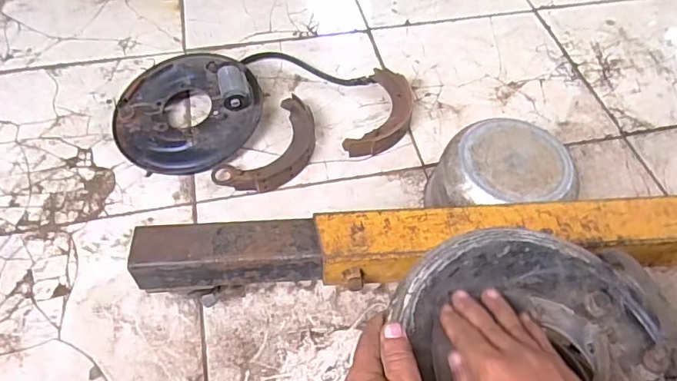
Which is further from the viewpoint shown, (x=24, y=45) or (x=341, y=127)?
(x=24, y=45)

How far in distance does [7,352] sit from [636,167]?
1.054 m

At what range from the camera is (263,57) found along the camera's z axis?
3.533ft

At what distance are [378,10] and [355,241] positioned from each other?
71.5 centimetres

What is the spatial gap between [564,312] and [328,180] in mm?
502

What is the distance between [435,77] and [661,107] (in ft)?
1.450

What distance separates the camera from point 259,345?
73.6 cm

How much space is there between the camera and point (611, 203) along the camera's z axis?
0.689m

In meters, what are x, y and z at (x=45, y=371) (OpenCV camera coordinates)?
(-0.395, 0.244, 0.706)

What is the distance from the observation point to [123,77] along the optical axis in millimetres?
1032

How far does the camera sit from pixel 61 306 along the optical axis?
76.3cm

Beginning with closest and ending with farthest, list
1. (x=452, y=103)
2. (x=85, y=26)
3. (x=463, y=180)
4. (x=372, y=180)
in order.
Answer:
(x=463, y=180) → (x=372, y=180) → (x=452, y=103) → (x=85, y=26)

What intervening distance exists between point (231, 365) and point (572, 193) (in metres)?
0.545

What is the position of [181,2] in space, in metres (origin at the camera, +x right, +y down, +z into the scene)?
(-0.352, -0.423, 1.178)

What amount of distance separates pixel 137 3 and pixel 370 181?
700 mm

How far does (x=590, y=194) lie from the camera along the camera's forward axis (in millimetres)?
917

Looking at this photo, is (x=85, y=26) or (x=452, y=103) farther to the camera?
(x=85, y=26)

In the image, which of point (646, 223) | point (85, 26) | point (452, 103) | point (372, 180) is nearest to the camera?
point (646, 223)

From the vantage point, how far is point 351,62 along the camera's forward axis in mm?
1079

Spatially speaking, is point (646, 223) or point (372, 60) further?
point (372, 60)

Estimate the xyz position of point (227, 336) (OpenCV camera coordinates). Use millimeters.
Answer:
(-157, 206, 741)

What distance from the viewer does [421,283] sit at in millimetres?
444

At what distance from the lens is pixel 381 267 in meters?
0.651
